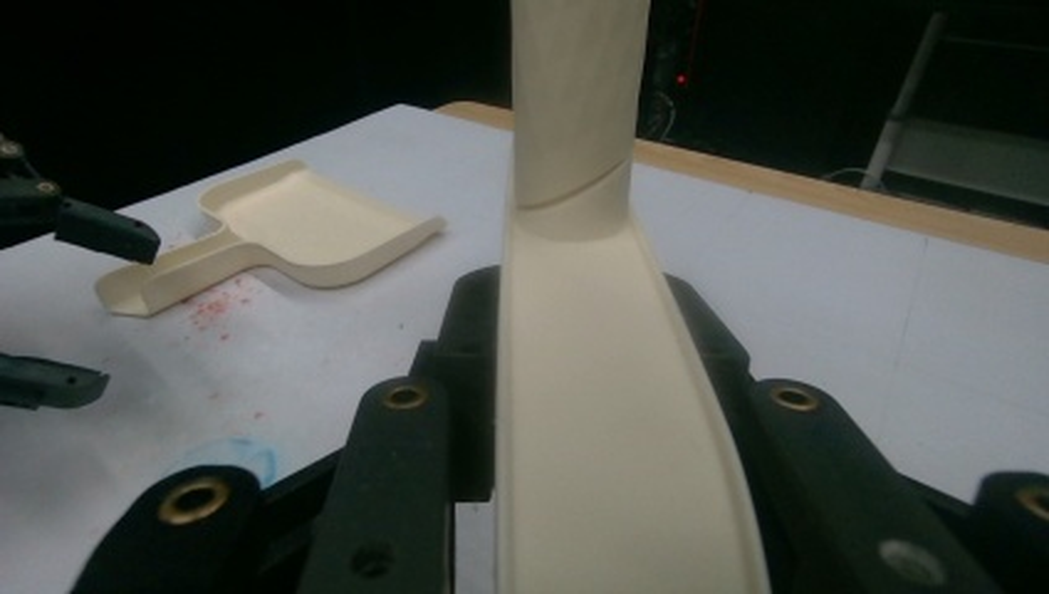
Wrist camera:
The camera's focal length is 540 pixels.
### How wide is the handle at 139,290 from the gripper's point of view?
2.9 centimetres

